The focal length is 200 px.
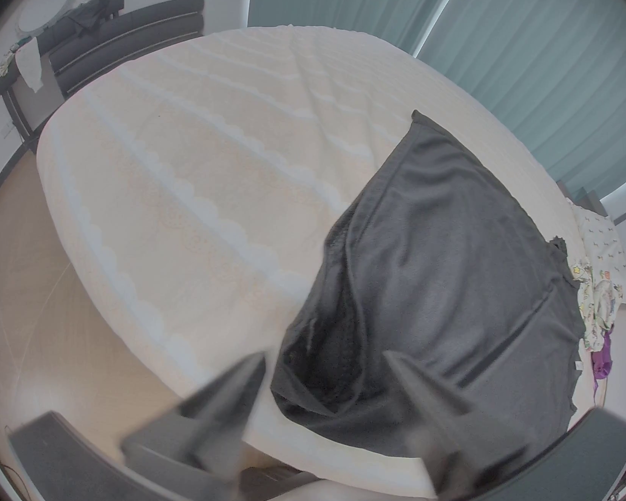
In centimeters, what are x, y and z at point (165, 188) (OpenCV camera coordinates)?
(-11.7, -5.0, 13.3)

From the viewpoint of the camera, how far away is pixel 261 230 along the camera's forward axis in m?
0.136

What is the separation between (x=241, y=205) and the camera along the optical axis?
141 millimetres

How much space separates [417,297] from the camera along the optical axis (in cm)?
13.0

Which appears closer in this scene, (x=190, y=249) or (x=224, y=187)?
(x=190, y=249)

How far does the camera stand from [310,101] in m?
0.214

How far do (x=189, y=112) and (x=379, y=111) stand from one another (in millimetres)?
255

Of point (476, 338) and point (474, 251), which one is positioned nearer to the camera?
point (476, 338)

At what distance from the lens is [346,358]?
0.351ft

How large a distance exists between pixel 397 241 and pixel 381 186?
0.057 m

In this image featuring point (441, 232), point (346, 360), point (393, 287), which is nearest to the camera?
point (346, 360)

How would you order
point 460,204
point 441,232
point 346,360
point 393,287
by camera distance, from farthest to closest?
point 460,204, point 441,232, point 393,287, point 346,360

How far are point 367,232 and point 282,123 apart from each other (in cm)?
14.9

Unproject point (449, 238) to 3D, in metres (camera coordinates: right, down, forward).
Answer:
(0.132, -0.013, 0.166)

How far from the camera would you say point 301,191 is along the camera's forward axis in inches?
6.14

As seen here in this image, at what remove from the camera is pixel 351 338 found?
11.1cm

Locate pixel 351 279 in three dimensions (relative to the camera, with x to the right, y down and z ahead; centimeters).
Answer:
(2.4, 1.8, 12.2)

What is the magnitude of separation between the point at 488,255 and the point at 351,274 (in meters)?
0.179

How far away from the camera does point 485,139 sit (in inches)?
14.67

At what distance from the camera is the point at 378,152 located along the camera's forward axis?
0.660 ft

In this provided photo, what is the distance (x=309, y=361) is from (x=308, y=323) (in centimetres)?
2.3

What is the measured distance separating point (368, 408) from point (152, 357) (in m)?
0.137

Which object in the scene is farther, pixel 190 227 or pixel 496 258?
pixel 496 258
